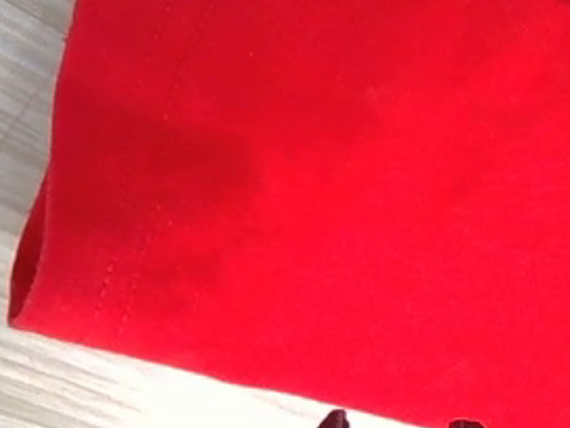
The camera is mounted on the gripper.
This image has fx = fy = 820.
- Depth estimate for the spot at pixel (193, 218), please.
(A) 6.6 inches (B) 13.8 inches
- A
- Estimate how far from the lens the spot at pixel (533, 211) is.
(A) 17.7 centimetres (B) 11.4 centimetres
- A
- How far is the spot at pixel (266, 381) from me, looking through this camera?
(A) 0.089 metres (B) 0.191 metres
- B
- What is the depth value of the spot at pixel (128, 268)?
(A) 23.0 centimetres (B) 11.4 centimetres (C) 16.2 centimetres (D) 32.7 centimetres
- C
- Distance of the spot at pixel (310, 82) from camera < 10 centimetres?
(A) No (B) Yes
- A
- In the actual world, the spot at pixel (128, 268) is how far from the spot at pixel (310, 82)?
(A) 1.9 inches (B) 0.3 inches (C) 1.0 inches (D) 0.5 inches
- A
